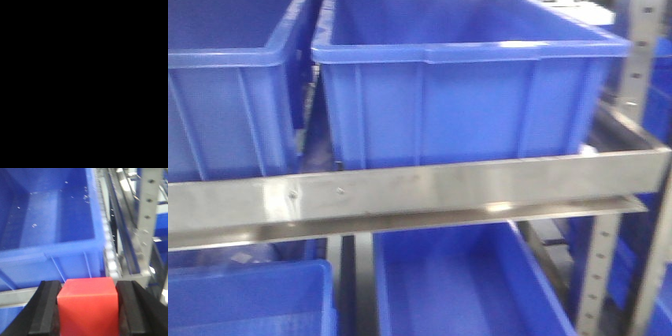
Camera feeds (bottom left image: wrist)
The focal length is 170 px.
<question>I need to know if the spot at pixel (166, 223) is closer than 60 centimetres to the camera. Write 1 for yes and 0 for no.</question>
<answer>0</answer>
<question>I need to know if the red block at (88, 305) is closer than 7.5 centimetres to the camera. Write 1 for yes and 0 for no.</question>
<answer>0</answer>
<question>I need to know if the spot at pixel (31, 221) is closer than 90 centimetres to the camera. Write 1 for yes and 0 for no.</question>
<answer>1</answer>
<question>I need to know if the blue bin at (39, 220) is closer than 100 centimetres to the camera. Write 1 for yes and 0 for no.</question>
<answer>1</answer>
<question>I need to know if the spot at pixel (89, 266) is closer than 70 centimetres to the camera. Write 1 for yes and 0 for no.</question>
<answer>1</answer>
